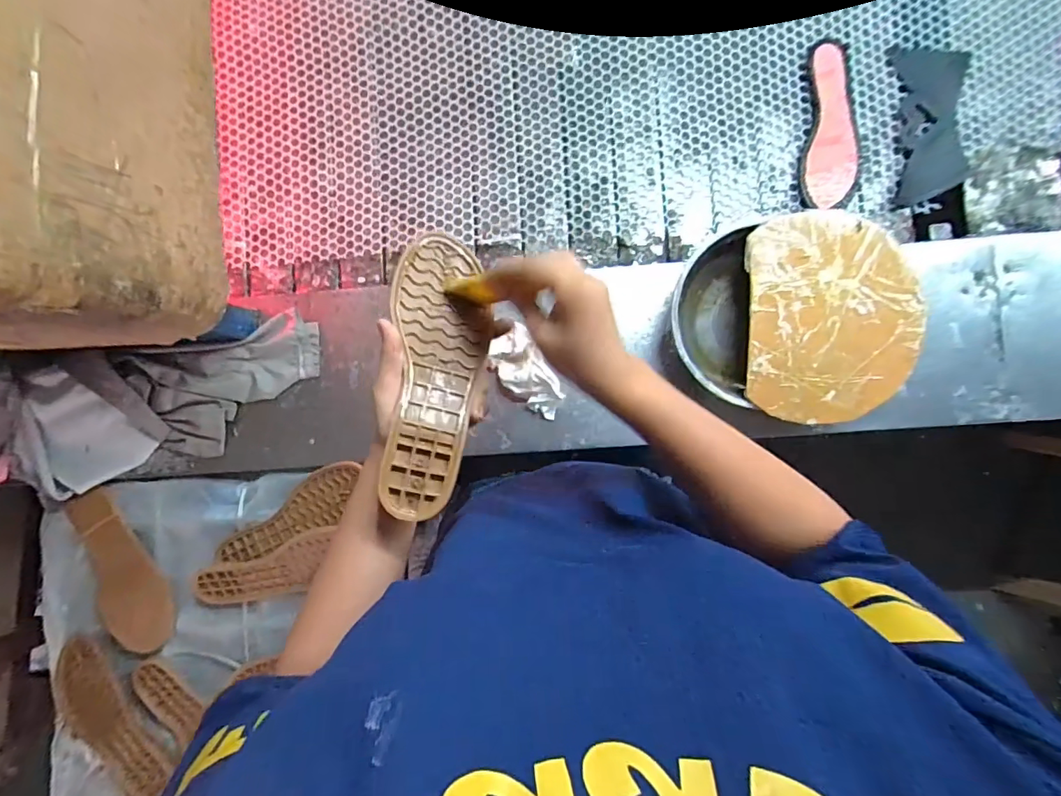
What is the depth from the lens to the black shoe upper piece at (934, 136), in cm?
66.2
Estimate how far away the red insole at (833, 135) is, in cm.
66.3
